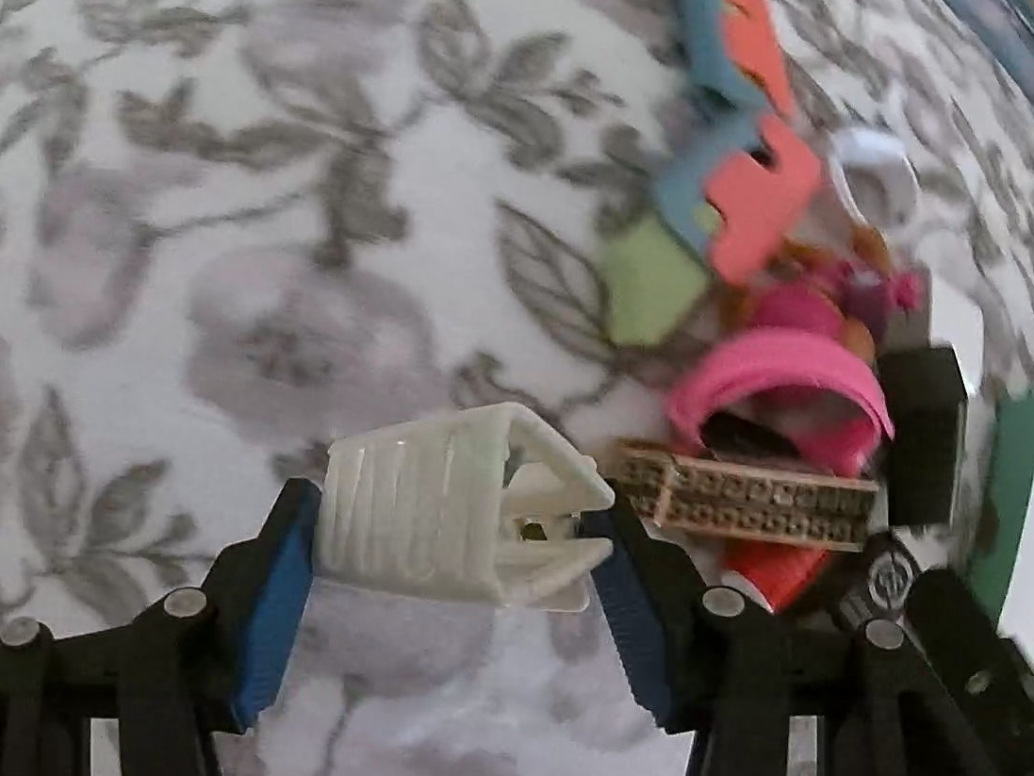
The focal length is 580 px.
**Question:** If you measured from the camera, would the grey-and-white floral bedspread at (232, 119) or the white clip at (420, 514) be closer?
A. the grey-and-white floral bedspread
B. the white clip
**Answer:** B.

**Question:** Give me the width of the white clip at (420, 514), please.
A. 8.3 cm
B. 3.0 cm
C. 5.0 cm
**Answer:** B.

**Question:** Can u tell how long the white clip at (420, 514) is
A. 4.9 cm
B. 7.3 cm
**Answer:** A.

